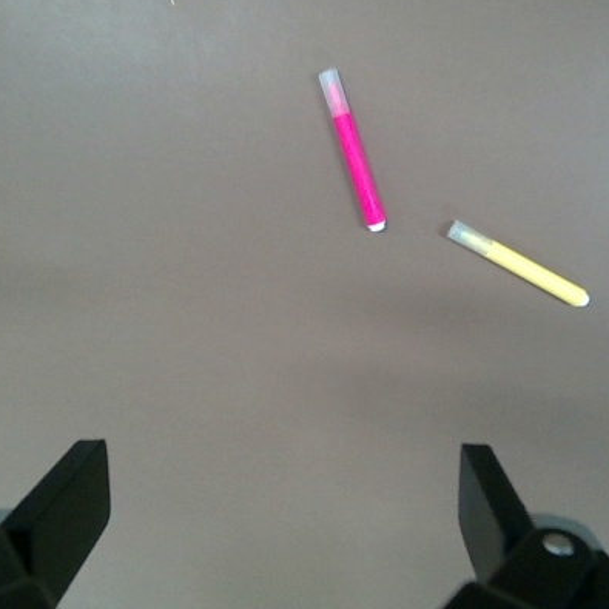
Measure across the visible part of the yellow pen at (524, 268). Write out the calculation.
Physical size: about 13.8 cm
Opposite edges: (449, 227), (588, 303)
Size in pixels = sqrt((588 - 449)^2 + (303 - 227)^2) = 158 px
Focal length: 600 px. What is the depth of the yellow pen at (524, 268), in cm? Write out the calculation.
Depth = focal length * physical size / size in pixels = 600 * 13.8 / 158 = 52.4 cm
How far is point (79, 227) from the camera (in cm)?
49.1
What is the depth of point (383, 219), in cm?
48.3
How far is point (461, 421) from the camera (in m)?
0.53
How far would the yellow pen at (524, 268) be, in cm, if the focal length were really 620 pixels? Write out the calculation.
Depth = focal length * physical size / size in pixels = 620 * 13.8 / 158 = 54.2 cm
